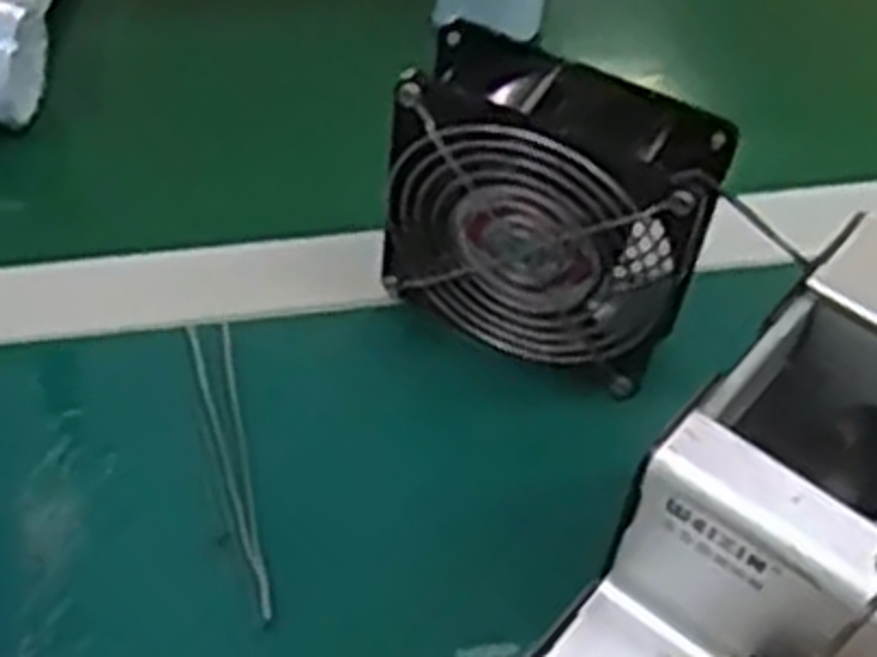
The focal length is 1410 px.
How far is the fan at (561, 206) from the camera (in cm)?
54.3
